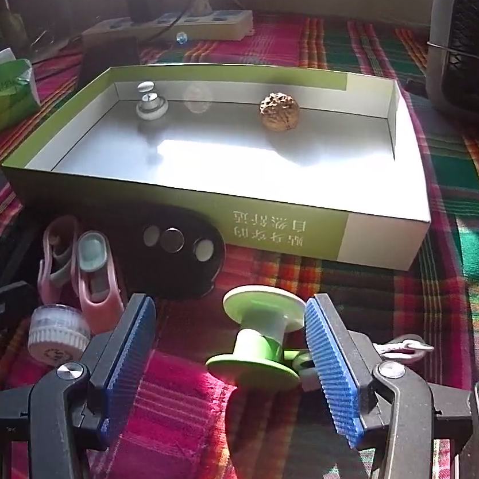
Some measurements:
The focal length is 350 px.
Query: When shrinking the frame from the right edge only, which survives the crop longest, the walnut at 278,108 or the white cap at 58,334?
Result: The white cap.
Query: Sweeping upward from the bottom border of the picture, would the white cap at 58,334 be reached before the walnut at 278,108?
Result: Yes.
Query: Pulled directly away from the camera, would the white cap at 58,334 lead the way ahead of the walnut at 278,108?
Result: No.
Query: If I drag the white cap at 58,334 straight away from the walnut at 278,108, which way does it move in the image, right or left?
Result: Left.
